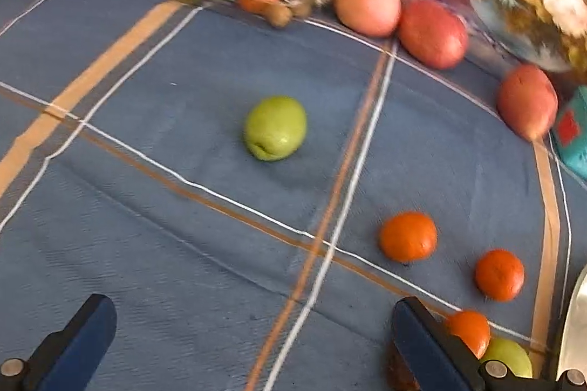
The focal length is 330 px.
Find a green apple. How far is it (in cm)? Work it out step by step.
Position in the image: (275, 128)
Edge pixels: (250, 153), (300, 103)
Size in the image = sqrt((300 - 250)**2 + (153 - 103)**2) = 71 px
True size ~ 4.8 cm
Distance = focal length * true size / size in the image = 330 * 4.8 / 71 = 22.3 cm
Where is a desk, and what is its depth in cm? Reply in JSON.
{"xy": [148, 208], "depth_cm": 20.1}
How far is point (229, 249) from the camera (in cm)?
19.4
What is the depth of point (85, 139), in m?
0.221
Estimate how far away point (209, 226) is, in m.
0.199
